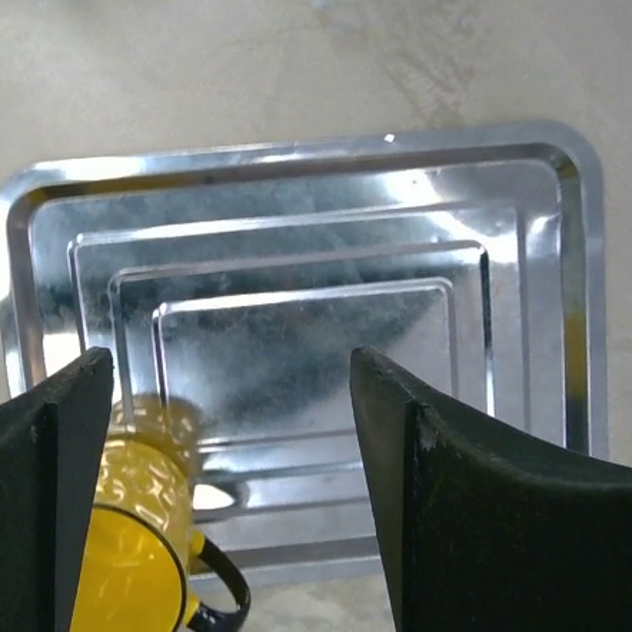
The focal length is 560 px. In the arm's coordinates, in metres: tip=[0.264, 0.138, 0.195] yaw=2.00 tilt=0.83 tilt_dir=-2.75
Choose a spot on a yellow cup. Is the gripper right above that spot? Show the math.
Yellow cup: pixel (145, 539)
Going straight down, the gripper lands at: (222, 304)
Offset right in the picture ~ -0.037 m
Offset up in the picture ~ -0.100 m
Picture right, in the arm's axes = (cos(yaw), sin(yaw)) = (cos(2.00), sin(2.00)) = (-0.416, 0.909)
Picture up, in the arm's axes = (-sin(yaw), cos(yaw)) = (-0.909, -0.416)
Move = offset right * picture right + offset up * picture up = -0.037 * (-0.416, 0.909) + (-0.100) * (-0.909, -0.416) = (0.106, 0.008) m
Goal = tip + move = (0.264, 0.138) + (0.106, 0.008) = (0.370, 0.146) m
Distance to move = sqrt(0.106**2 + 0.008**2) = 0.106 m
Lined up (within 0.02 m)? 0.106 >= 0.02, so no
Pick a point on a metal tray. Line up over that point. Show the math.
Metal tray: pixel (230, 270)
Going straight down, the gripper lands at: (222, 304)
Offset right in the picture ~ 0.005 m
Offset up in the picture ~ 0.020 m
Picture right, in the arm's axes = (cos(yaw), sin(yaw)) = (cos(2.00), sin(2.00)) = (-0.416, 0.909)
Picture up, in the arm's axes = (-sin(yaw), cos(yaw)) = (-0.909, -0.416)
Move = offset right * picture right + offset up * picture up = 0.005 * (-0.416, 0.909) + 0.020 * (-0.909, -0.416) = (-0.020, -0.004) m
Goal = tip + move = (0.264, 0.138) + (-0.020, -0.004) = (0.244, 0.134) m
Distance to move = sqrt((-0.020)**2 + (-0.004)**2) = 0.02040 m
Lined up already (within 0.02 m)? 0.02040 >= 0.02, so no
